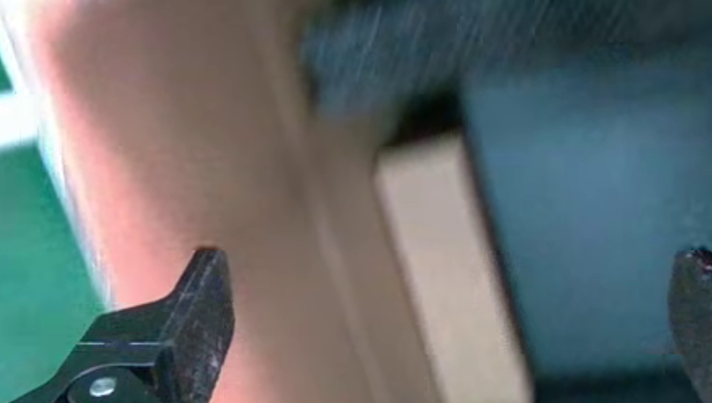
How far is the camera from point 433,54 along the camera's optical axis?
332mm

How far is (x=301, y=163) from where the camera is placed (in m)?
0.350

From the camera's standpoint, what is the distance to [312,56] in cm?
34.5

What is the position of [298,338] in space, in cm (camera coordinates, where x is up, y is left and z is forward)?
(-6.6, 2.7, 33.6)

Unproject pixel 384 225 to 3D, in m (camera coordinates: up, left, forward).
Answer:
(-0.014, -0.017, 0.413)

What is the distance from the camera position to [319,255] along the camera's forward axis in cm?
35.7

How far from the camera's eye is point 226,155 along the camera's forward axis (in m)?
0.305

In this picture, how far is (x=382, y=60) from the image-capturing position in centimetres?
33.8

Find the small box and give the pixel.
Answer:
(454, 277)

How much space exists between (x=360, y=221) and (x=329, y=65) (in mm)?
91

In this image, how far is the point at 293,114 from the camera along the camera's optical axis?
1.131 ft

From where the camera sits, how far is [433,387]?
0.446 m
